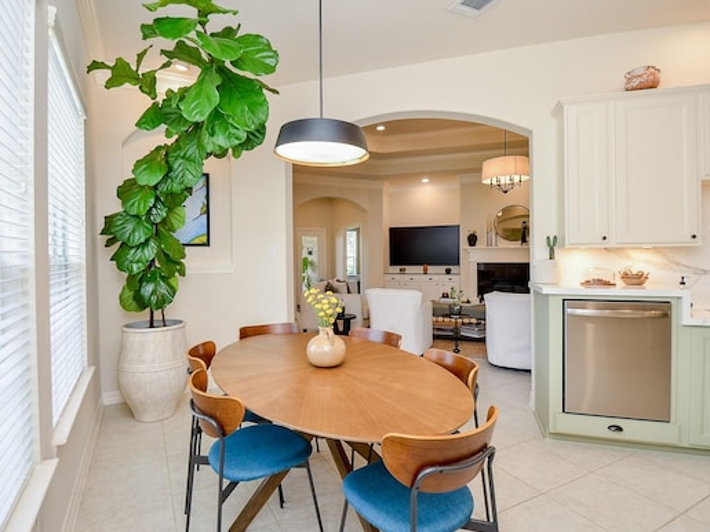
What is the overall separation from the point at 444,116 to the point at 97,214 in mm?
3197

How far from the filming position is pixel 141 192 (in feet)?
9.03

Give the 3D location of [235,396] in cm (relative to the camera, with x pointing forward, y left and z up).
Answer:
(164, 49, -53)

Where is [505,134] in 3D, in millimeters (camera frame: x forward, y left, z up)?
(6418, -2300, 2024)

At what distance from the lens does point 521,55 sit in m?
3.44

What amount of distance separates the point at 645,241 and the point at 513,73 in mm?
1677

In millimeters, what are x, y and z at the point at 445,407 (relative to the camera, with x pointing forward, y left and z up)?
(1553, -341, -536)

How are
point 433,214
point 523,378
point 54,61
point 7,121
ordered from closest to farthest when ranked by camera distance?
1. point 7,121
2. point 54,61
3. point 523,378
4. point 433,214

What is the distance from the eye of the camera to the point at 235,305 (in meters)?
3.93

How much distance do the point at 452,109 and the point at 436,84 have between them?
27 cm

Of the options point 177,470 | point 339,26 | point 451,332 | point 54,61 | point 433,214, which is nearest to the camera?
point 54,61

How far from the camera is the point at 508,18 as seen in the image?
3.00m

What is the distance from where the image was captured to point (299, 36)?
3.11 meters

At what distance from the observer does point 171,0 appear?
6.37ft

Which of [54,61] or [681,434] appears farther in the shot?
[681,434]

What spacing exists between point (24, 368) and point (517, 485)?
2470mm

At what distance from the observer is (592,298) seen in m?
2.80

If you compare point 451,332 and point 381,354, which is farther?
point 451,332

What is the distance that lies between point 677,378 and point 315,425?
2.58 metres

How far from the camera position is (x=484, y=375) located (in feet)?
14.7

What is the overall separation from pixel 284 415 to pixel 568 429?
232cm

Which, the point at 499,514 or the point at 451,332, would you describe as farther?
the point at 451,332

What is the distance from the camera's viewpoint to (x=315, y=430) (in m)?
1.33
